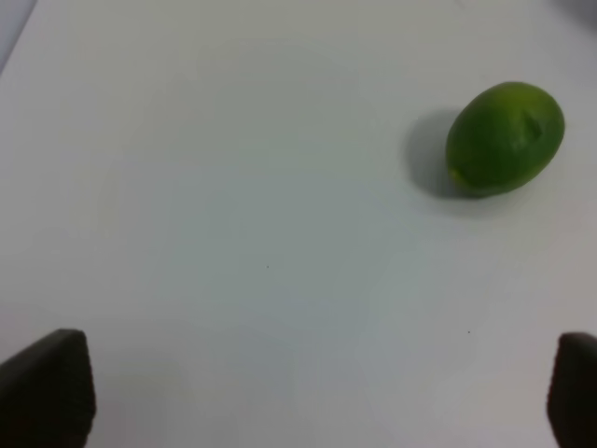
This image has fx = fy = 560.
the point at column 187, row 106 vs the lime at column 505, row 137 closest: lime at column 505, row 137
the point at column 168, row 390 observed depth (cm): 34.3
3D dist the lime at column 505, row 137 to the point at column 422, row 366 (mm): 152
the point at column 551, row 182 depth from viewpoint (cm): 42.2
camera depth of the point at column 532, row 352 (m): 0.359
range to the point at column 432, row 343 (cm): 36.0
